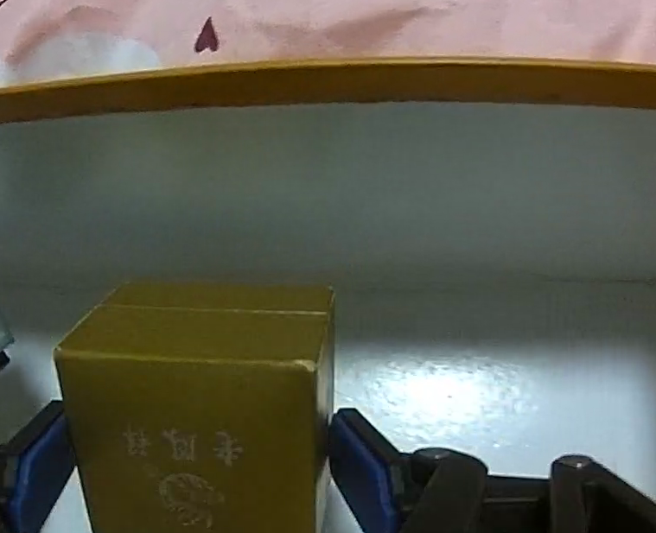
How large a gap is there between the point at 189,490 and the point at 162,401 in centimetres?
2.1

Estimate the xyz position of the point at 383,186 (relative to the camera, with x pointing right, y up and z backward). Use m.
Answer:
(0.015, 0.021, -0.174)

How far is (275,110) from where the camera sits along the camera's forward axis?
0.477ft

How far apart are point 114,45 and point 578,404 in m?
0.227

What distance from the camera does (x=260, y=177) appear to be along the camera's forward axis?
17.1 cm

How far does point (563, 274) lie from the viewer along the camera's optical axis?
22.2cm

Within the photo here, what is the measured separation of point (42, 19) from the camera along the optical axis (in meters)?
0.239

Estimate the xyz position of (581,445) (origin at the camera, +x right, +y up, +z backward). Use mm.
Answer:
(90, -61, -207)

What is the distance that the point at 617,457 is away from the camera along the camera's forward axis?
204mm

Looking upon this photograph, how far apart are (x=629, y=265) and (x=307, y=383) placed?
152mm

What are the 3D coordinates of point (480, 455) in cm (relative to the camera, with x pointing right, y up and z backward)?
(5.3, -6.3, -20.9)

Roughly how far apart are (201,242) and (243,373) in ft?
0.326

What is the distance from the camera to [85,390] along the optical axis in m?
0.117

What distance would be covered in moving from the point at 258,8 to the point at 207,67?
0.109 metres

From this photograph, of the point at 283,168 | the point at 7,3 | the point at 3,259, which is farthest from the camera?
the point at 7,3

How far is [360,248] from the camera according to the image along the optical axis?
0.680ft

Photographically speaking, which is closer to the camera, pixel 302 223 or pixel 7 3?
pixel 302 223

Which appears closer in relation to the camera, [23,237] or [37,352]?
[23,237]

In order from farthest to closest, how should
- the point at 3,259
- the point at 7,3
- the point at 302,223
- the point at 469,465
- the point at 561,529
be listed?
1. the point at 7,3
2. the point at 3,259
3. the point at 302,223
4. the point at 469,465
5. the point at 561,529

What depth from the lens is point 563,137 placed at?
0.150 meters

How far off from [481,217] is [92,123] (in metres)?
0.112

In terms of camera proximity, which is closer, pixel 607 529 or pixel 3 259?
pixel 607 529

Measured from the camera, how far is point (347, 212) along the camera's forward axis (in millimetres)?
187
